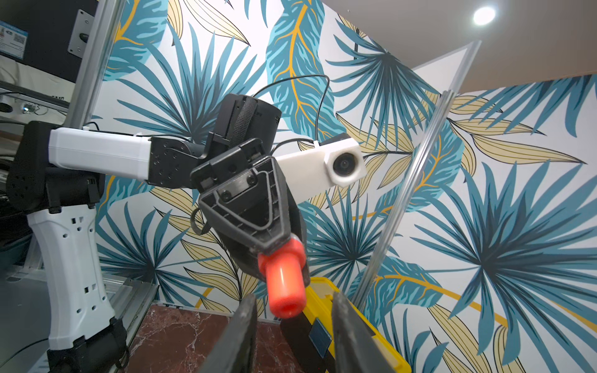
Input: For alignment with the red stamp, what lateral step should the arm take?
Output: left by 5 mm
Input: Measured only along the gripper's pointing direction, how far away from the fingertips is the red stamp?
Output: 6 mm
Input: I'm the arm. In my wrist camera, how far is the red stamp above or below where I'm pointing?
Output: up by 5 mm
